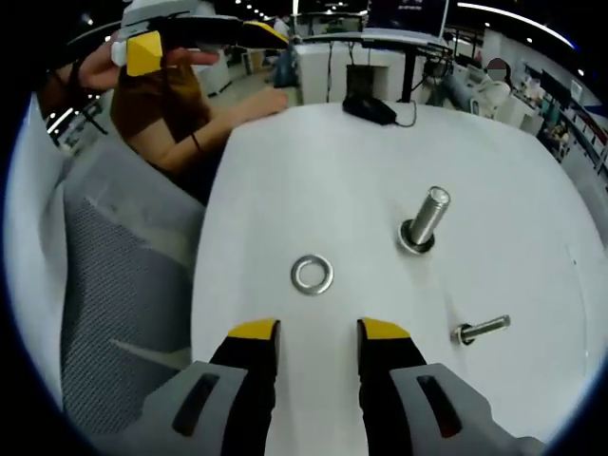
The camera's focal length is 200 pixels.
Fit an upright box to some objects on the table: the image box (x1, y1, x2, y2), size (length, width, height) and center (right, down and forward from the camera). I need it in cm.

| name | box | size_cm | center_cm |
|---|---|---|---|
| silver metal bolt | [399, 186, 450, 255] | [3.3, 2.3, 6.7] | [9.5, -0.1, 14.2] |

